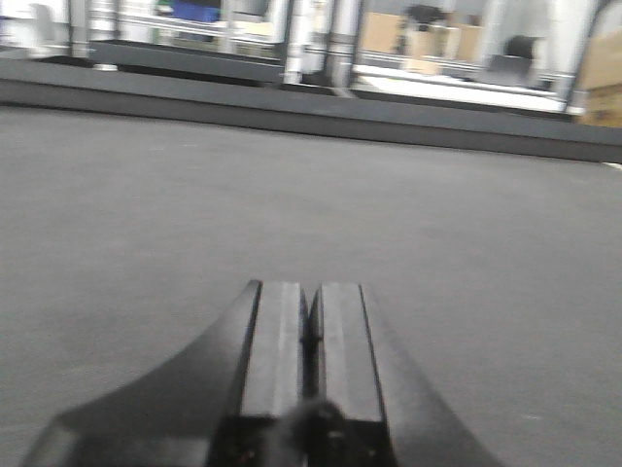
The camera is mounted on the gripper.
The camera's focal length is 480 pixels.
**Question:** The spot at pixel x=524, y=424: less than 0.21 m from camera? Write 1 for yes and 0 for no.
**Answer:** 0

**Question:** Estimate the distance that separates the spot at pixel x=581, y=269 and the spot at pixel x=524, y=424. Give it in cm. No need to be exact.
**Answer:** I'd say 30 cm.

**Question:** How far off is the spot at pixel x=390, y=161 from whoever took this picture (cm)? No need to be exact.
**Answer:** The depth is 86 cm.

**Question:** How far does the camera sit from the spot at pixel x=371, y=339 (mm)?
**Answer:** 95 mm from the camera.

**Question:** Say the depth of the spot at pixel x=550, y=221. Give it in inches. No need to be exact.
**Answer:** The camera is 27 in from the spot at pixel x=550, y=221.

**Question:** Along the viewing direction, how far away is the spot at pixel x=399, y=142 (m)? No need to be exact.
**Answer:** About 1.00 m.

